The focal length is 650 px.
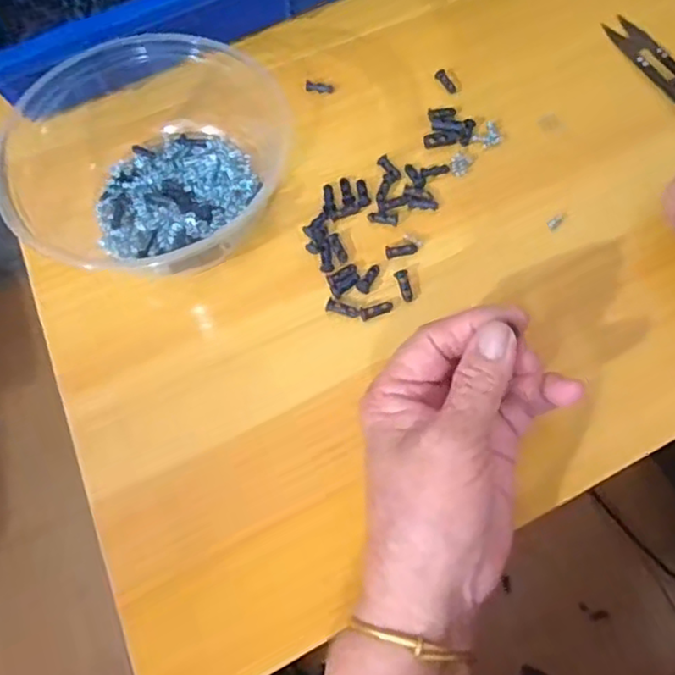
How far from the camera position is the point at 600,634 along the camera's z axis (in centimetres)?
72.6

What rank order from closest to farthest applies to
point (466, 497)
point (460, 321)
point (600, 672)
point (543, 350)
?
1. point (466, 497)
2. point (460, 321)
3. point (543, 350)
4. point (600, 672)

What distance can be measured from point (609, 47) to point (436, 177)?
153 millimetres

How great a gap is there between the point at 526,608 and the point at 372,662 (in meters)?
0.556

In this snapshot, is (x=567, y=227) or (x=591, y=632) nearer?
(x=567, y=227)

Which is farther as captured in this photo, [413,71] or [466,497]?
[413,71]

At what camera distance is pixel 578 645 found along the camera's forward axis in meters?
0.722

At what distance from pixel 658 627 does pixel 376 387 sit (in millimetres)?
630

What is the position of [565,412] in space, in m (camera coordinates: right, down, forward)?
(0.109, 0.034, 0.306)

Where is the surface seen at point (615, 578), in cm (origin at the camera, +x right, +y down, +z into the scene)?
(31.2, 26.2, 74.1)

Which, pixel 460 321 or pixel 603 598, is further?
pixel 603 598

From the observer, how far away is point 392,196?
0.353 meters

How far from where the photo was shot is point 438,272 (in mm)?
337

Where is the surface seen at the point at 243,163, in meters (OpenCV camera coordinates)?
(-0.051, -0.099, 0.360)

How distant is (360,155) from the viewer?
36.3 centimetres

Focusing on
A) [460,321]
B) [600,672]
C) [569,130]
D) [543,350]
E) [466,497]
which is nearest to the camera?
[466,497]

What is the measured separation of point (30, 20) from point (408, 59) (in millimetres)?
235

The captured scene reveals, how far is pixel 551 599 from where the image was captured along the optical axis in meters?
0.739

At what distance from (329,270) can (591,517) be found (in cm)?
56.7

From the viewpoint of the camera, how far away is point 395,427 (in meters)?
0.263

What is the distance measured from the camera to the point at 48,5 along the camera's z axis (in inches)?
15.72

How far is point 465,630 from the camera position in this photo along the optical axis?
0.256 metres

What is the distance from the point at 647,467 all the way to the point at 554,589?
17.6 centimetres
